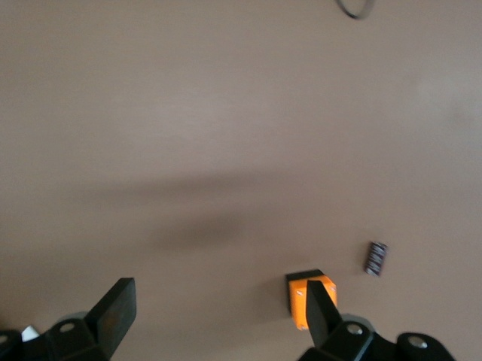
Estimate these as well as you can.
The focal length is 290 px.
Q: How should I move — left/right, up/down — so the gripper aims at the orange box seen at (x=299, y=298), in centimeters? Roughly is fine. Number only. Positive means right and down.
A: [11, 18]
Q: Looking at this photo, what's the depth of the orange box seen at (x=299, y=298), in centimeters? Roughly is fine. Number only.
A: 50
